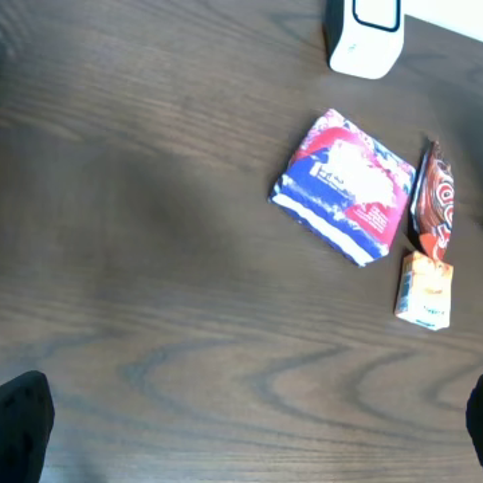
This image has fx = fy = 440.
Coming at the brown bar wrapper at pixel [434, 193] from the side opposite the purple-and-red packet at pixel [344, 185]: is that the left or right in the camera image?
right
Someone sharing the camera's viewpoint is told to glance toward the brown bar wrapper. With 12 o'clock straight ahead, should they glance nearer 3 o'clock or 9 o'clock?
3 o'clock
